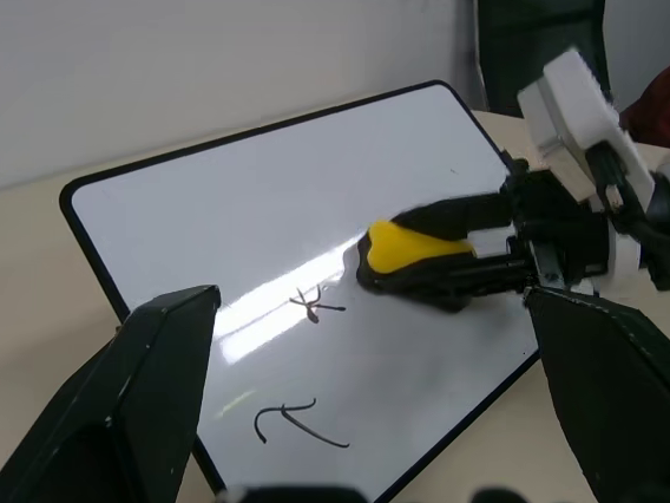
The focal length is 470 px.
distance from the spot at pixel <275, 182> to the spot at pixel <441, 41> (cm) = 87.4
depth of the spot at pixel <327, 436> (cm) = 21.0
farther from viewpoint the spot at pixel <94, 190> vs the spot at pixel <275, 182> = spot at pixel <275, 182>
direct distance the spot at pixel <327, 436>–the spot at pixel <94, 190> (cm) = 15.8
the spot at pixel <441, 41> depth estimate (cm) = 98.7
depth reading for the spot at pixel <268, 219> (cm) = 24.7
the spot at pixel <611, 177> or the spot at pixel <654, 383> nearer camera = spot at pixel <654, 383>
dist the spot at pixel <611, 177> to the spot at pixel <654, 383> (cm) = 14.2
